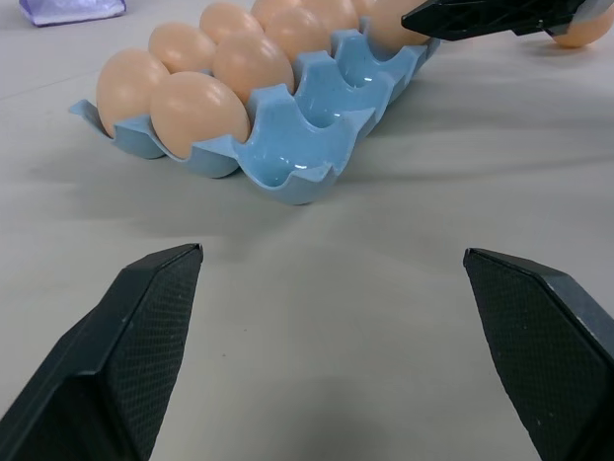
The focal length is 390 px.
> Check whether the distance from the camera to the surface at [587, 359] exceeds 3.8 centimeters. Reply YES or NO.
YES
> Check whether the distance from the camera to the surface at [228, 66] exceeds 40 centimeters. Reply YES or NO.
NO
> Check whether the distance from the camera to the surface at [310, 306] exceeds 10 centimeters. Reply YES or NO.
YES
